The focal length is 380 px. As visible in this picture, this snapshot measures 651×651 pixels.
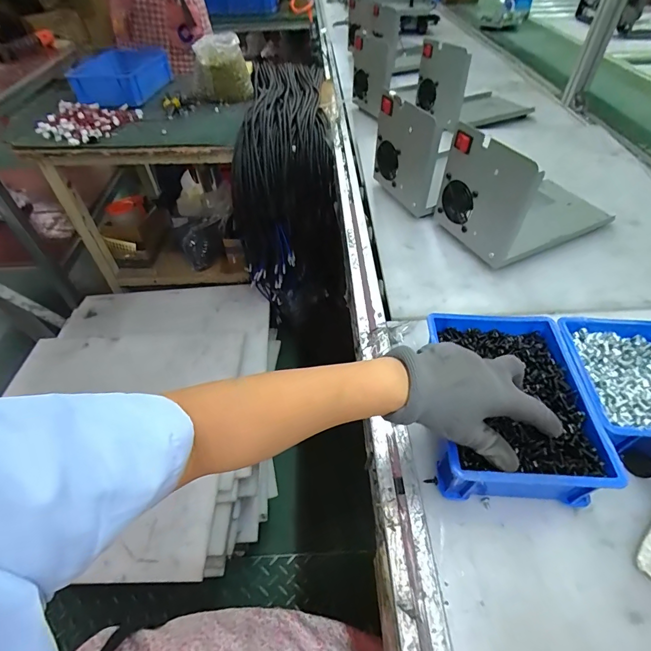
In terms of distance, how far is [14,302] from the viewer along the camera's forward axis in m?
1.093

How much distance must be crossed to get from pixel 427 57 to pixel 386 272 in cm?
63.3

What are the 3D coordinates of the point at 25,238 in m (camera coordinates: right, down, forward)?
(-0.886, -0.257, 1.122)

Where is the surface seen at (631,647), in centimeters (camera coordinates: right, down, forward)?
(23.8, 25.1, 29.6)

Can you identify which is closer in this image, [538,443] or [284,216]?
[538,443]

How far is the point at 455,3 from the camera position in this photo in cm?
213.2

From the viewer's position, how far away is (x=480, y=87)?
1.074 m

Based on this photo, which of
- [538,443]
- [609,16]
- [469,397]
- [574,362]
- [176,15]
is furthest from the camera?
[176,15]

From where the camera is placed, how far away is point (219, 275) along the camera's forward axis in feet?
4.165

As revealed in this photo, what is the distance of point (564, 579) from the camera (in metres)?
0.327

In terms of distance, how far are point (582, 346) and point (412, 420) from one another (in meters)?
0.263

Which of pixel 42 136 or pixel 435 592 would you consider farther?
pixel 42 136

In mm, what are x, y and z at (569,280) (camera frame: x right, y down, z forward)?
(365, -67, 569)

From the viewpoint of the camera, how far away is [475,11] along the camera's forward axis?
7.045 ft

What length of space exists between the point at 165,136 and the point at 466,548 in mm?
1083

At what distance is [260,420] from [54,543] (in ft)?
0.492

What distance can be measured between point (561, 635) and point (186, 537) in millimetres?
626

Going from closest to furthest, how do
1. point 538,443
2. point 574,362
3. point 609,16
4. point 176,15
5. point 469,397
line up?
point 469,397 < point 538,443 < point 574,362 < point 609,16 < point 176,15

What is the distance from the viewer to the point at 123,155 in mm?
903

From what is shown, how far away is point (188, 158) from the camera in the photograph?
3.127 ft

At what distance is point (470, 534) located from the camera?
0.349 meters

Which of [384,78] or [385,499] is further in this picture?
[384,78]

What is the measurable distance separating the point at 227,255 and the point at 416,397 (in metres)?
1.044
